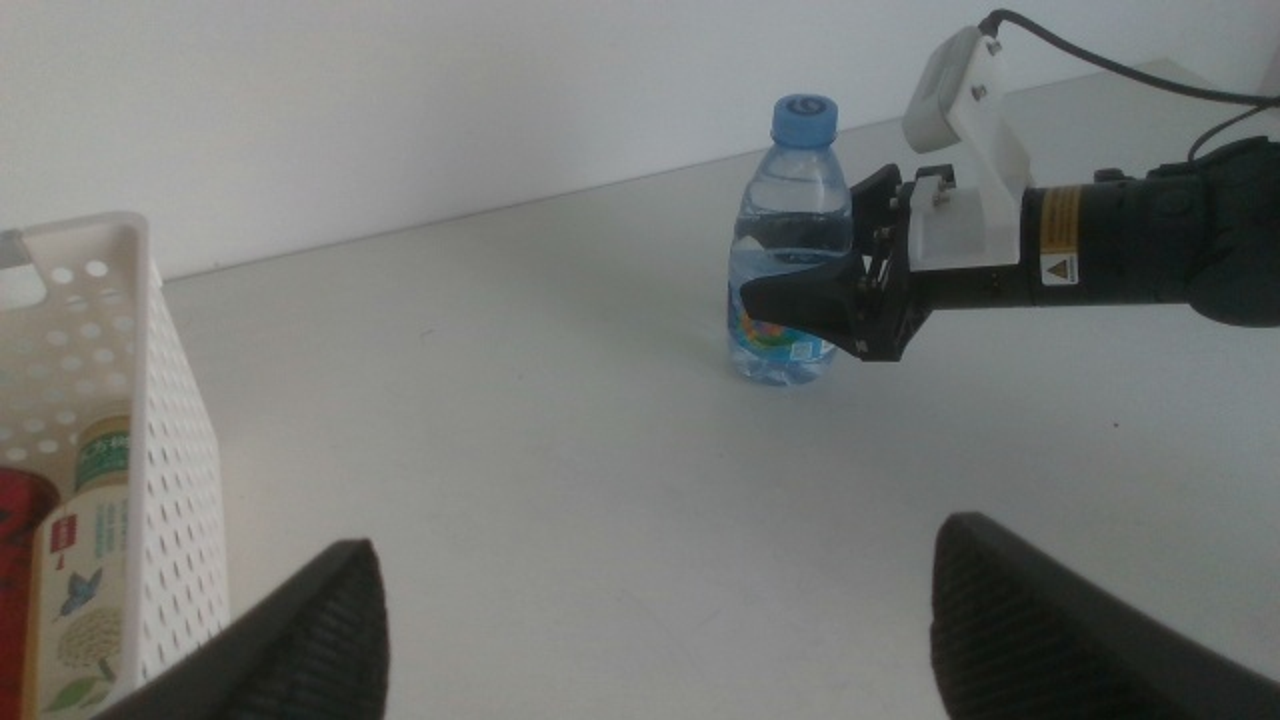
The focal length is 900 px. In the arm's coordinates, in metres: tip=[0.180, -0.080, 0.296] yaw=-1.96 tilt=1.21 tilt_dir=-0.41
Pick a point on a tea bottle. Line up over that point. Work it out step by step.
Tea bottle: pixel (85, 581)
Going straight down, the gripper lands: below the picture
Error right in the picture: about -0.223 m
Error up in the picture: about 0.152 m
Picture right, in the arm's axes = (cos(yaw), sin(yaw)) = (cos(-1.96), sin(-1.96)) = (-0.379, -0.925)
Picture up, in the arm's axes = (-sin(yaw), cos(yaw)) = (0.925, -0.379)
Move = error right * picture right + error up * picture up = -0.223 * (-0.379, -0.925) + 0.152 * (0.925, -0.379) = (0.225, 0.149) m
Target = tip + move = (0.180, -0.080) + (0.225, 0.149) = (0.405, 0.069) m
Length of the move = sqrt(0.225^2 + 0.149^2) = 0.270 m
Lined up before moving (within 0.02 m)? 0.270 >= 0.02, so no
